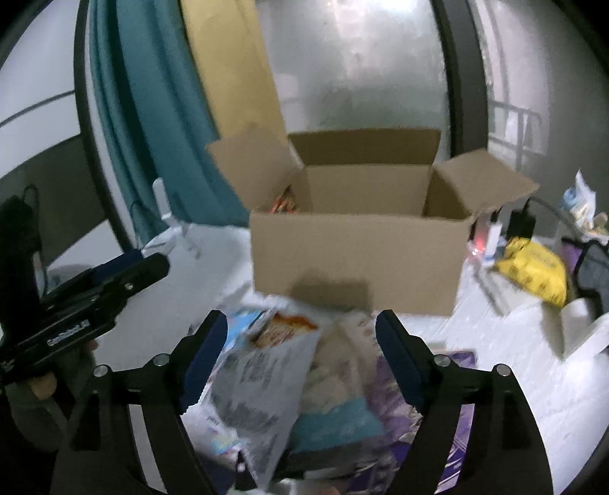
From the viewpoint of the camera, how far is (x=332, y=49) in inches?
14.13

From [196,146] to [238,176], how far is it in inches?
9.12

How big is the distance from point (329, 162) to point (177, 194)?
0.406m

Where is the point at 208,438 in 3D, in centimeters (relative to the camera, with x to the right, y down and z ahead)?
(-9.8, 19.9, 17.2)

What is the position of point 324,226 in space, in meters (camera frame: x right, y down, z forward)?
(0.026, -0.024, 0.260)

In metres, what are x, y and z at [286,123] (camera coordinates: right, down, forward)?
(-0.035, -0.289, 0.486)

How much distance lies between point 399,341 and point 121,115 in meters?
0.682

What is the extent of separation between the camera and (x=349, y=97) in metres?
0.416

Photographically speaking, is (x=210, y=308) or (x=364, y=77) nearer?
(x=210, y=308)

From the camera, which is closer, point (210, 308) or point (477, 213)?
point (477, 213)

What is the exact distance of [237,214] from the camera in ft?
1.711

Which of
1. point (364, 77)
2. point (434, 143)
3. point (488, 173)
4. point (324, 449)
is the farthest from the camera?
point (364, 77)

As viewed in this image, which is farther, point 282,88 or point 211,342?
point 282,88

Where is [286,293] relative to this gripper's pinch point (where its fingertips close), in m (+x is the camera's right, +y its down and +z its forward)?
(-0.021, 0.023, 0.176)

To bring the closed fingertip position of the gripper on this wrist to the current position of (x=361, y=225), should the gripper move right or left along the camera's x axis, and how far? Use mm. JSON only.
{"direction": "right", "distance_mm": 63}

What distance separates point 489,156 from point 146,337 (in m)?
0.643

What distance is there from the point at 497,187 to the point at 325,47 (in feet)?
1.400

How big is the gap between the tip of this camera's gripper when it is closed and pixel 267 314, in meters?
0.134

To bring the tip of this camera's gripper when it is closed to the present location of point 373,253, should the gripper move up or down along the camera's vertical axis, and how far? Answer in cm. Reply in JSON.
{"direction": "up", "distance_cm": 3.1}

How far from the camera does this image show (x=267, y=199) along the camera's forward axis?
33.8 centimetres

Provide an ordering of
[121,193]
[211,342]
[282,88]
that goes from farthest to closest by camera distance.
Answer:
[121,193] > [282,88] > [211,342]

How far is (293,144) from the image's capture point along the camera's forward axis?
402 mm

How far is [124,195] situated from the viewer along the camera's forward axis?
1.584 feet

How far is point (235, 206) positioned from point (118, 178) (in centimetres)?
34.3

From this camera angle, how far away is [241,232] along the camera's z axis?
529 mm

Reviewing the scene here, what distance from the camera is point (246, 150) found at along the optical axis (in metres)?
0.345

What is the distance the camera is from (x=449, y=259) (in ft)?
0.738
